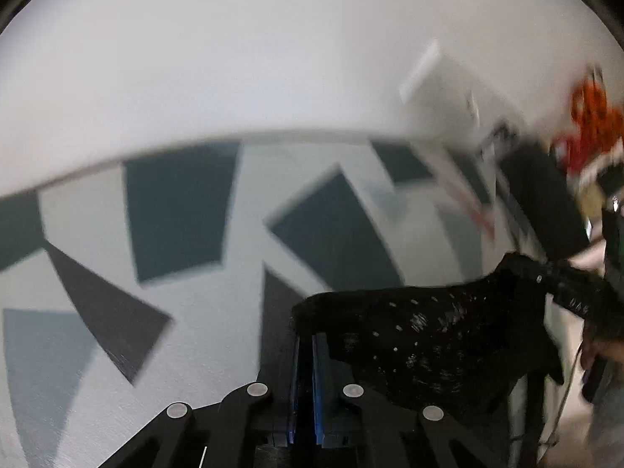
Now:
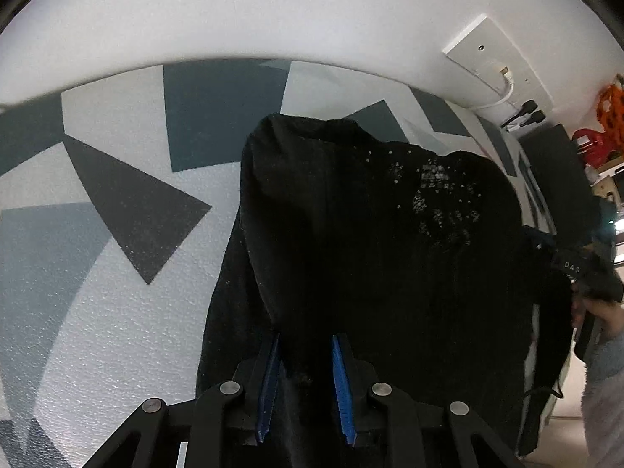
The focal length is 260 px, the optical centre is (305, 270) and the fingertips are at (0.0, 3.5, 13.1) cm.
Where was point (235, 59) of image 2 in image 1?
[187, 150]
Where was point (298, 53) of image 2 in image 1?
[250, 126]
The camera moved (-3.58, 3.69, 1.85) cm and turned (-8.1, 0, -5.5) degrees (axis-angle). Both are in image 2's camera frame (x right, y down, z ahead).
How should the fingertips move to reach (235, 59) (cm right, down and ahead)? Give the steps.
In image 1: (187, 150)
Lens distortion: noticeable, but triangulation still works here
With the camera's turn undone = (187, 150) rotated by (8.1, 0, 5.5) degrees = (192, 90)
Parallax in x = 192 - 235 = -43 px
Pixels from centre = 192 - 305 = -113 px
Depth = (focal length * move right - pixels from centre * move ahead) / parallax = (260 * (-3.58) - (-113) * 1.85) / (-43) = (-930.8 - (-209.05)) / (-43) = -721.75 / (-43) = 16.8 cm
Right of the camera ≈ -6.3 cm
Down from the camera ≈ -18.9 cm
Offset = (right, down, depth) - fingertips = (-6.3, -18.9, 16.8) - (0.0, 3.5, 13.1) = (-6.3, -22.4, 3.7) cm
Between the fingers? no
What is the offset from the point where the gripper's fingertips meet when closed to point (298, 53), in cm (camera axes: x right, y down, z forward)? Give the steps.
In image 1: (250, 126)
Lens distortion: too large to triangulate
Depth by eye ≈ 19.1 cm
Right of the camera ≈ -0.7 cm
Down from the camera ≈ -21.7 cm
Offset = (right, down, depth) - fingertips = (-0.7, -21.7, 19.1) - (0.0, 3.5, 13.1) = (-0.7, -25.2, 6.0) cm
Between the fingers? no
